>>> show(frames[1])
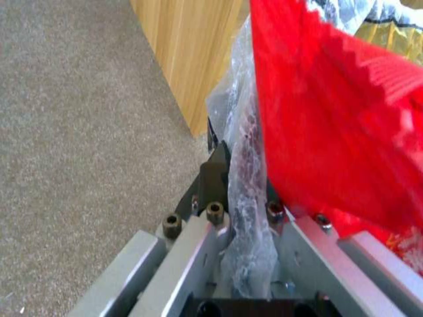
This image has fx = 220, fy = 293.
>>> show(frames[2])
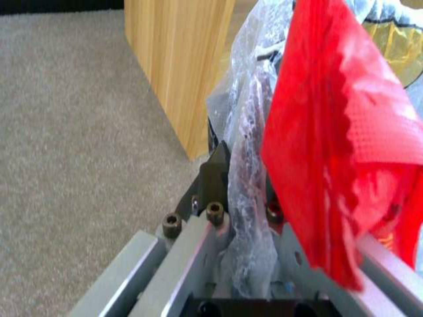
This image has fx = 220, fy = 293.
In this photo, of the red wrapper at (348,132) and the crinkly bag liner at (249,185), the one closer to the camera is the red wrapper.
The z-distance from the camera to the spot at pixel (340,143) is six centimetres.
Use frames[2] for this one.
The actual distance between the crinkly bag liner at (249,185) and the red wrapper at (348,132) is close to five centimetres.
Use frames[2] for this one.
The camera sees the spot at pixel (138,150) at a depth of forty-seven centimetres.
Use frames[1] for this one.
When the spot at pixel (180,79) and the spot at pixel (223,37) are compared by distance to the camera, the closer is the spot at pixel (223,37).
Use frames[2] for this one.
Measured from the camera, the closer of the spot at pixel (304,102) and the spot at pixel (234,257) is the spot at pixel (304,102).
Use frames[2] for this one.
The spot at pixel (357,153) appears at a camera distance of six centimetres.
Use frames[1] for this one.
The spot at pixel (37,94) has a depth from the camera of forty centimetres.
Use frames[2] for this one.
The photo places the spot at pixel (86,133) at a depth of forty-five centimetres.
